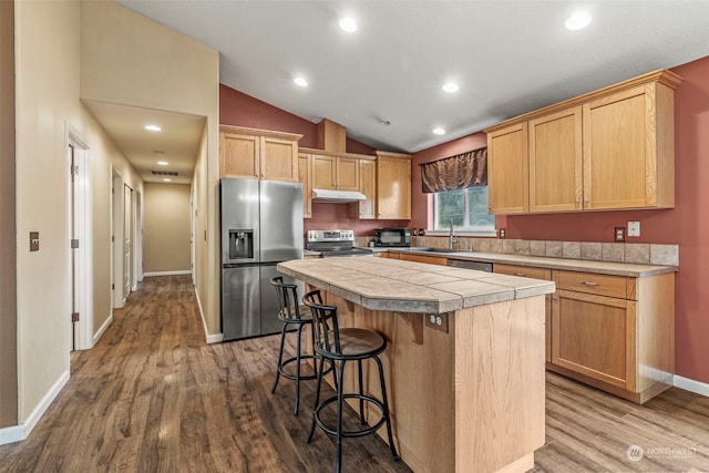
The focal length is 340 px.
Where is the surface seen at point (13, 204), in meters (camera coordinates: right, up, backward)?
(-1.93, 0.18, -1.93)

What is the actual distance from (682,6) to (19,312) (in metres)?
4.32

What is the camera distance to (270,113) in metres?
4.82

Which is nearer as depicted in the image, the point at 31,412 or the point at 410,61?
the point at 31,412

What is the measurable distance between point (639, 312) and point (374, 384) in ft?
6.00

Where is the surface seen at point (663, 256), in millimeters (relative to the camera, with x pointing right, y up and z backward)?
(2352, -152, -2590)

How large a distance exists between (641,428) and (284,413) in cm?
218

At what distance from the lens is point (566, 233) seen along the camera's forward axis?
3.23 m

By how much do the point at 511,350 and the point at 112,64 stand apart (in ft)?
13.1

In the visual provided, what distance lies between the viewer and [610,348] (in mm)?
2369

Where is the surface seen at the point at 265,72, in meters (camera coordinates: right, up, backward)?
(-1.03, 1.89, -3.93)

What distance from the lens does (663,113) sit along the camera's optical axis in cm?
244

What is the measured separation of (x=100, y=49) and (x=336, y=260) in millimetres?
2923

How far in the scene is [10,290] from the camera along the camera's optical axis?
1923 mm

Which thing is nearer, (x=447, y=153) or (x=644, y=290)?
(x=644, y=290)

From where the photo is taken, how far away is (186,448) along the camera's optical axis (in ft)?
6.13

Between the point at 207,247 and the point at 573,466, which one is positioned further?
the point at 207,247

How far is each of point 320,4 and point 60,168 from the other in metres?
2.36

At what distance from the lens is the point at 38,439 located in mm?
1957

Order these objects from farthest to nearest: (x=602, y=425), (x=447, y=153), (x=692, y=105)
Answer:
(x=447, y=153) → (x=692, y=105) → (x=602, y=425)

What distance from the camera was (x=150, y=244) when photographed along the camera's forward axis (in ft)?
27.1

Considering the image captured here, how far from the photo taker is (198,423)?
6.89 feet

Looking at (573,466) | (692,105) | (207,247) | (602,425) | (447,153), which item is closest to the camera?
(573,466)
